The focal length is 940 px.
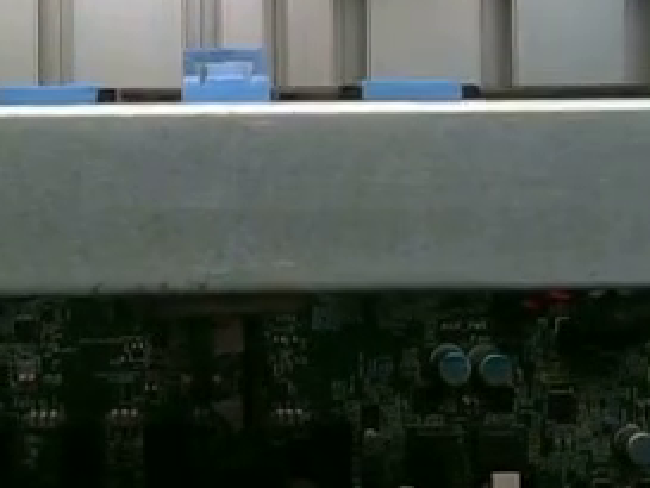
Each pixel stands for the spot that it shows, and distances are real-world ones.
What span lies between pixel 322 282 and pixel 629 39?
0.668ft

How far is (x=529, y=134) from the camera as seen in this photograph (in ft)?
0.279

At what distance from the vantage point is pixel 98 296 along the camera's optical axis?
8.2 centimetres

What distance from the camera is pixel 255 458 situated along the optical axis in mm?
236

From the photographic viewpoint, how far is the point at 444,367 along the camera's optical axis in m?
0.235

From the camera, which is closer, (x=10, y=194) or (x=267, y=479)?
(x=10, y=194)

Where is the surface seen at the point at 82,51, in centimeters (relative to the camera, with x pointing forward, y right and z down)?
(24.1, -6.4, -5.1)

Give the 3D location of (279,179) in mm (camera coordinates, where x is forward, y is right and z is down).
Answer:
(83, -4, -6)

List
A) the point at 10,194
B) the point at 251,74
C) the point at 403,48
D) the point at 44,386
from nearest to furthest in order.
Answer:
1. the point at 10,194
2. the point at 251,74
3. the point at 44,386
4. the point at 403,48

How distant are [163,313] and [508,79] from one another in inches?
4.39

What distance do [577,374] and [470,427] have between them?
0.030 metres

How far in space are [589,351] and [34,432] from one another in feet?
0.457

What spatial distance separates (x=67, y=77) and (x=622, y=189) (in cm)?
18.5

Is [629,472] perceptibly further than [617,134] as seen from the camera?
Yes

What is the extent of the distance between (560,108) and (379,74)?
0.170 meters

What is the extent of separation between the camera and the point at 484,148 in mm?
85

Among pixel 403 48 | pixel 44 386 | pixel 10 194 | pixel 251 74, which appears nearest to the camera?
pixel 10 194

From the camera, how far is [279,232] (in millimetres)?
83

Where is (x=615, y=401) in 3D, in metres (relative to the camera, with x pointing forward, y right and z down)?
(0.246, 0.072, 0.039)

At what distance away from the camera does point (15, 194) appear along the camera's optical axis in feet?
0.262

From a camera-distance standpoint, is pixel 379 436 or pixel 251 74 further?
pixel 379 436

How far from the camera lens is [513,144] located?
8.5 centimetres

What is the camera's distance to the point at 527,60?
256 millimetres
